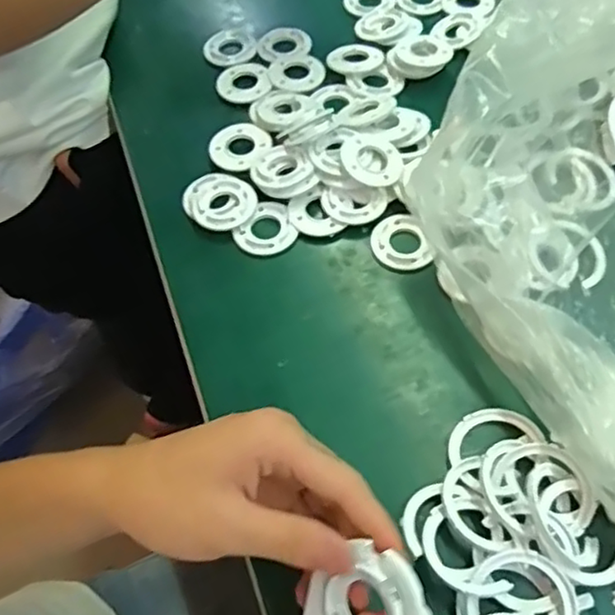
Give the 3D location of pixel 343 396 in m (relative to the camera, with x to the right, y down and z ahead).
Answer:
(0.021, 0.053, 0.388)

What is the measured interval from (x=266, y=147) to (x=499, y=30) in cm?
17.8

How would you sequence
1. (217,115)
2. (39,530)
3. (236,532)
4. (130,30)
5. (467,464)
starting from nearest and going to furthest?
1. (236,532)
2. (39,530)
3. (467,464)
4. (217,115)
5. (130,30)

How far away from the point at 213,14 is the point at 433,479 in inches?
17.98

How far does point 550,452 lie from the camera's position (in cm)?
34.7

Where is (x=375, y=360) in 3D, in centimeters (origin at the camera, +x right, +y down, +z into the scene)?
(4.2, 3.3, 40.0)

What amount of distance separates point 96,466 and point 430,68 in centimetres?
38.9

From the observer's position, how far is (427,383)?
39.0 cm

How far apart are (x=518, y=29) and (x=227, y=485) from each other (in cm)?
30.6

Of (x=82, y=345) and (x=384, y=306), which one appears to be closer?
(x=384, y=306)

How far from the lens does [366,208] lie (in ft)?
1.471

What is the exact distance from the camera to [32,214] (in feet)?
1.826

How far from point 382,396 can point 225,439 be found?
0.130m

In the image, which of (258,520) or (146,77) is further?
(146,77)

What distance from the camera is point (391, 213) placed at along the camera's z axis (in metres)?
0.455

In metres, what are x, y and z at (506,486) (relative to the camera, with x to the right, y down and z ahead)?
(0.105, 0.095, 0.345)

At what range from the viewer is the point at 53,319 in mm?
1230

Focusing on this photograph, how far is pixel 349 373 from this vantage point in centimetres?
39.7

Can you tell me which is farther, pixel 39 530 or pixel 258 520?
pixel 39 530

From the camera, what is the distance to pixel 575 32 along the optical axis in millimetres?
385

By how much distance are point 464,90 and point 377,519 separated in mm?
242

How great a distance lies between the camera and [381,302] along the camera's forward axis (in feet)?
1.378

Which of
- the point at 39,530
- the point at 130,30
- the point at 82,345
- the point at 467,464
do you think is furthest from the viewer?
the point at 82,345
